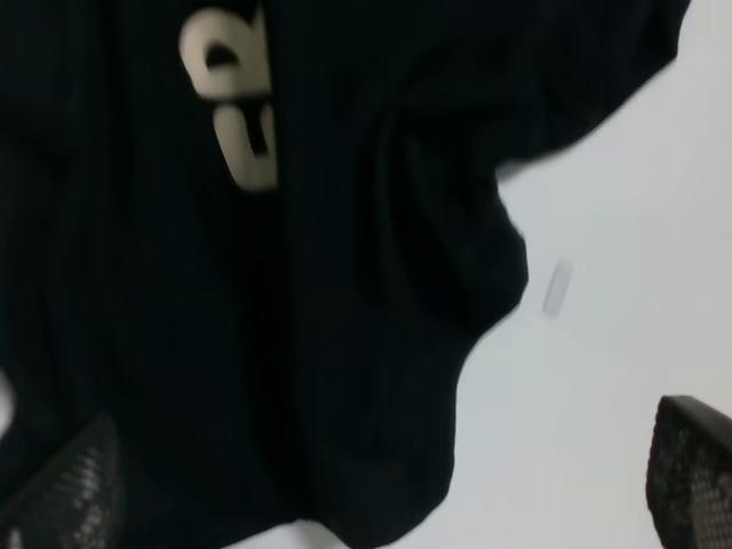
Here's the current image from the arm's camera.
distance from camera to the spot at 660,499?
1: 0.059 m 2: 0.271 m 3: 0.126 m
3
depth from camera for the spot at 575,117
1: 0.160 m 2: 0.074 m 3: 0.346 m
3
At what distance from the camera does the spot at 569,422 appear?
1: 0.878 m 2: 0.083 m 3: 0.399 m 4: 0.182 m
3
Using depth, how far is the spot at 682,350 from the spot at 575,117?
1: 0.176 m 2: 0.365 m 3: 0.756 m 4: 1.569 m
1
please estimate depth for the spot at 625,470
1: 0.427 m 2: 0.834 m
1
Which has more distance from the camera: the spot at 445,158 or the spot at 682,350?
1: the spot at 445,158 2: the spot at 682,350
2
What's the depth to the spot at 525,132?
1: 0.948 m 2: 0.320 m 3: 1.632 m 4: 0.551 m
2
